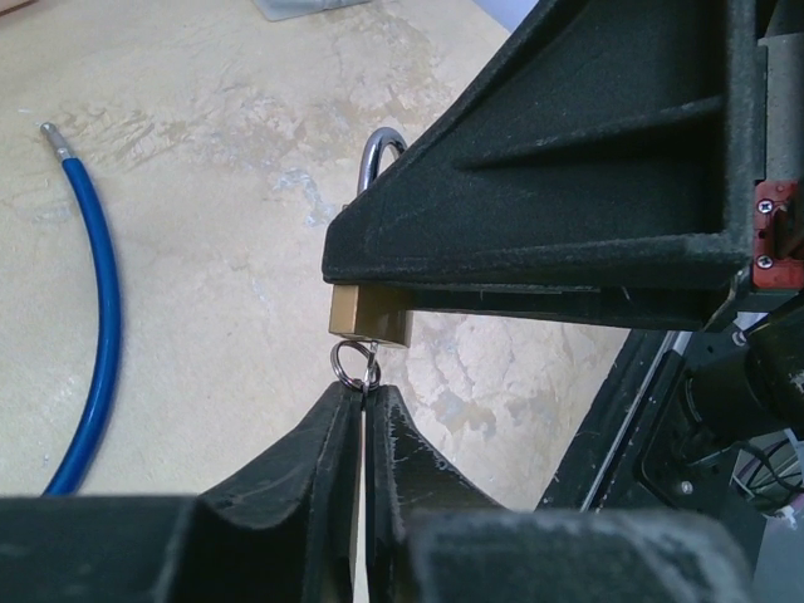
Is the brass padlock seen at x=368, y=307 within 0.8 in of the gripper's line of approach? Answer yes or no.
No.
How much distance separates the camera from the brass padlock seen at x=368, y=307 (inches)?
5.0 in.
